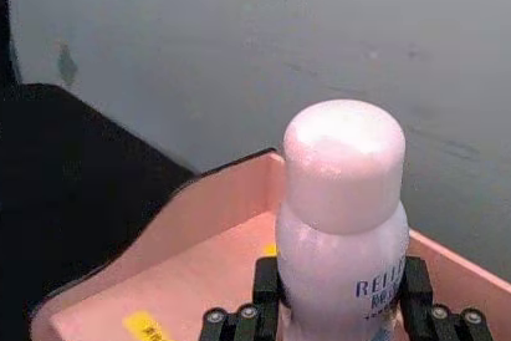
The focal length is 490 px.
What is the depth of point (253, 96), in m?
0.504
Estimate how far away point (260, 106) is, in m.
0.500
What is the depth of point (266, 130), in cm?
50.5
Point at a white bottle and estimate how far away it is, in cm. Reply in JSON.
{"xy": [341, 223], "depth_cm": 12.9}
